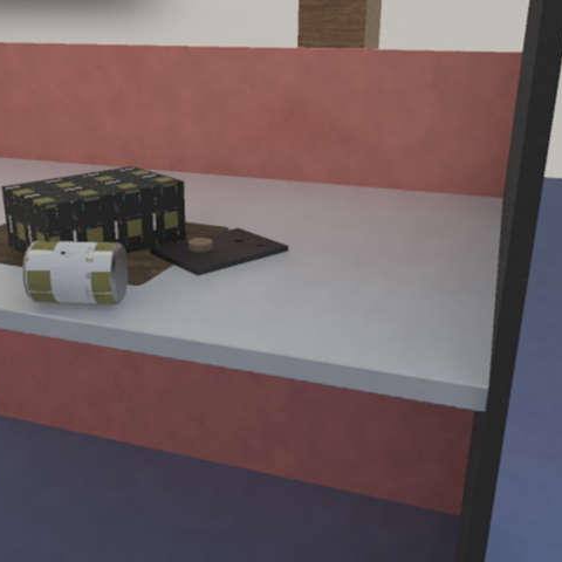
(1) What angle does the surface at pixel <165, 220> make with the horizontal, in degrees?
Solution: about 90 deg
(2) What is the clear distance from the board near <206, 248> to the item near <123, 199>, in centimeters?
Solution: about 2 centimeters
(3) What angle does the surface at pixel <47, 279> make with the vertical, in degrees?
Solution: about 7 deg
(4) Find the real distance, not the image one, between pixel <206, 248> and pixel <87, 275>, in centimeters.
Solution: about 24 centimeters
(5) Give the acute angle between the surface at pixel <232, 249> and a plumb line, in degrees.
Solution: about 90 deg
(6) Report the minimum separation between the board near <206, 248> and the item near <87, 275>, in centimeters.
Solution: about 10 centimeters
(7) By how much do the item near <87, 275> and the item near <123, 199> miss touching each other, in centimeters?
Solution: about 6 centimeters
